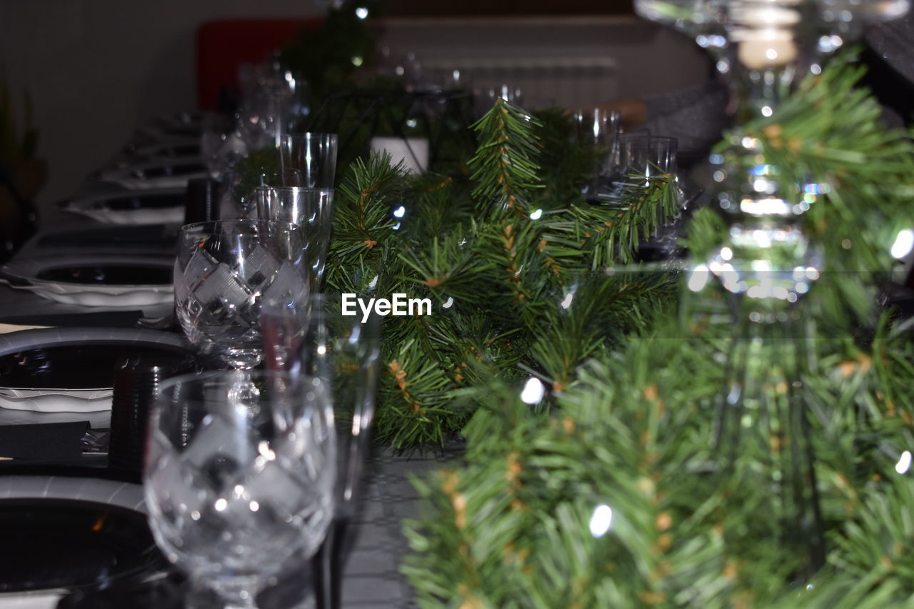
1. How wide is the water glass at x=238, y=476, for grasping purposes? Give it in cm. Tell me briefly.
It measures about 9 cm.
2. I'm curious how wide the drinking glass at x=237, y=283 is. Give it in cm. Tell me briefly.
I'd estimate 8 cm.
3. Work out how far the drinking glass at x=237, y=283 is from the stemware at x=354, y=414. Give it in cm. Tell me briefly.
Around 29 cm, point to point.
4. So how far away from us is the dinner plate at x=131, y=207 in this picture? Give it in cm. Tell me briefly.
199 cm from the camera.
